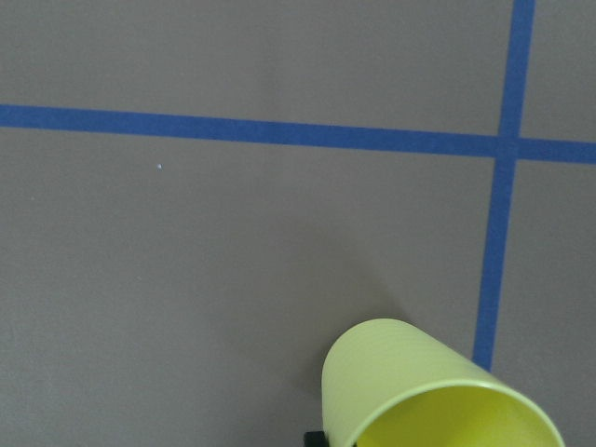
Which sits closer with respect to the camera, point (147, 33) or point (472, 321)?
point (147, 33)

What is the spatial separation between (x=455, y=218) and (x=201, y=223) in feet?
0.39

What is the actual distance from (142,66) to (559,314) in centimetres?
23.0

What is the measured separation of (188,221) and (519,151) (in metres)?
0.16

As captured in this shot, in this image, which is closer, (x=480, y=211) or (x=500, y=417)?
(x=500, y=417)

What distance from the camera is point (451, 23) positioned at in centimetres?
19.4

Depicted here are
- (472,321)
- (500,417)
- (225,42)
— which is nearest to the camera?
(500,417)

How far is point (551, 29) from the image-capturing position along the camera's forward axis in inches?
7.69

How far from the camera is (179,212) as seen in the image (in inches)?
7.91

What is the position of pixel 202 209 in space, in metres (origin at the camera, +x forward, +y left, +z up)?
(0.201, 0.044, 0.008)

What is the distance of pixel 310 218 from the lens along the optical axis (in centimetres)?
20.3

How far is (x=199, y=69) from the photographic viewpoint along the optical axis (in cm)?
19.3

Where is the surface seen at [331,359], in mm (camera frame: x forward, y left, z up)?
(191, -14, -59)

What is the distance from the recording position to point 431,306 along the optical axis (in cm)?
21.1

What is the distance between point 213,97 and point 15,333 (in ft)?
0.48

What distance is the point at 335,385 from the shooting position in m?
0.16

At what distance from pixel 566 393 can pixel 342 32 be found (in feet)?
0.69

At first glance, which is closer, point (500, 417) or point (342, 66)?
point (500, 417)

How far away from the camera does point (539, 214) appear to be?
0.21 meters

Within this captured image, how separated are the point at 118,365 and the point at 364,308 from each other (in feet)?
0.40

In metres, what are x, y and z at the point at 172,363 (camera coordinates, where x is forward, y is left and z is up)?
(0.210, 0.061, -0.067)

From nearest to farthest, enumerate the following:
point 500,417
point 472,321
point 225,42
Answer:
point 500,417 → point 225,42 → point 472,321

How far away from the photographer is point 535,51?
7.74 inches
